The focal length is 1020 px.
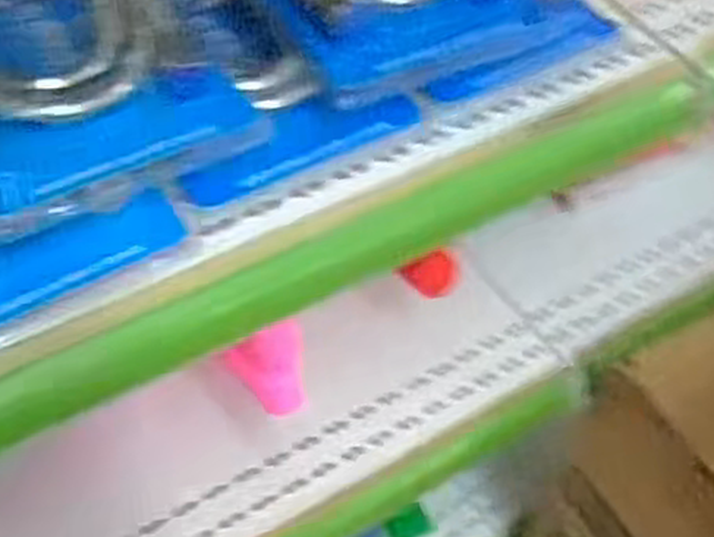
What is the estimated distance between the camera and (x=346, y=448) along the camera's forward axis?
0.79 metres

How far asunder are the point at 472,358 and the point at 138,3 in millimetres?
454

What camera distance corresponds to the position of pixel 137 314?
0.47m

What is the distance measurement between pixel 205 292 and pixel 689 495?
0.47 m

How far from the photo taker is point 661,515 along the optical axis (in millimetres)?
822

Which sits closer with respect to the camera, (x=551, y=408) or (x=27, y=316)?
(x=27, y=316)

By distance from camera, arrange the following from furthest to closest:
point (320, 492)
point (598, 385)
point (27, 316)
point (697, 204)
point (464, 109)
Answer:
point (697, 204) → point (598, 385) → point (320, 492) → point (464, 109) → point (27, 316)

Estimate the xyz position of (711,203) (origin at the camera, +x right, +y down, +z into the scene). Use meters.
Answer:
(0.348, -0.064, 1.004)

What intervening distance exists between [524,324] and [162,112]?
481 millimetres

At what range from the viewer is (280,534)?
0.76 m

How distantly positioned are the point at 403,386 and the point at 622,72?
0.35 metres

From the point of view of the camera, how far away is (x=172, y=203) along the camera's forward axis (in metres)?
0.48

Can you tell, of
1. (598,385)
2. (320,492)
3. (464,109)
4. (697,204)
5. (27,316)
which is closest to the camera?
(27,316)

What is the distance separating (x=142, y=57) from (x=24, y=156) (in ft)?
0.24

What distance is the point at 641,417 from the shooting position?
2.631 feet

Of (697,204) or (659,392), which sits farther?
(697,204)

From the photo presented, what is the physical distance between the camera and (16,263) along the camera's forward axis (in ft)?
1.47

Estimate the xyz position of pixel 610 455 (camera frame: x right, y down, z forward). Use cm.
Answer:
(20.8, 15.2, 85.7)

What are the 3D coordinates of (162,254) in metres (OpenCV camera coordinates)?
(-0.089, -0.007, 0.469)

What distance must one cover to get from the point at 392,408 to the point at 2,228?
43.8cm

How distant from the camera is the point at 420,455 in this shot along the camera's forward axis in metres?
0.81

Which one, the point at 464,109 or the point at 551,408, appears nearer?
the point at 464,109

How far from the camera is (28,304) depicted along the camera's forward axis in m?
0.45
